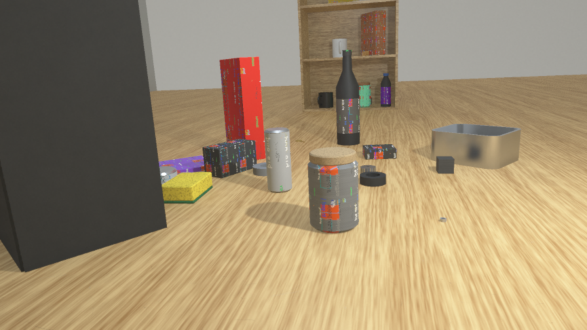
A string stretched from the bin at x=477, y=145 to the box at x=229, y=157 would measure 24 in.
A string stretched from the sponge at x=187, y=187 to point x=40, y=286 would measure 13 in.
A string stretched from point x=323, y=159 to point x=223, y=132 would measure 46 in.
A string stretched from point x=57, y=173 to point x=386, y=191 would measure 23 in.
